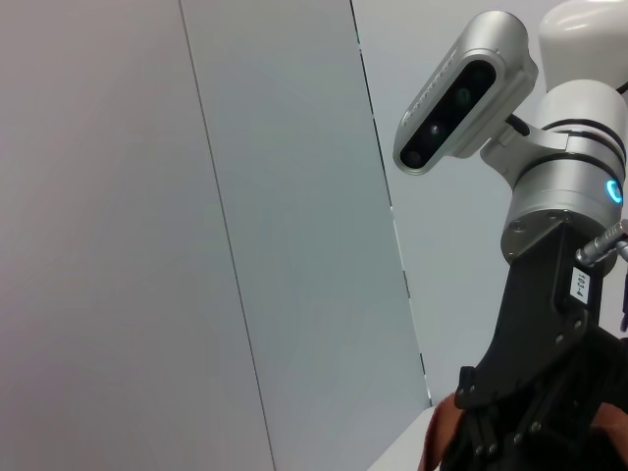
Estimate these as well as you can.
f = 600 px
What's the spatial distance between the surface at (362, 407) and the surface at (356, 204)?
28.1 cm
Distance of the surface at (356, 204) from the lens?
85.9 cm
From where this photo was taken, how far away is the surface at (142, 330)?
49.7 cm
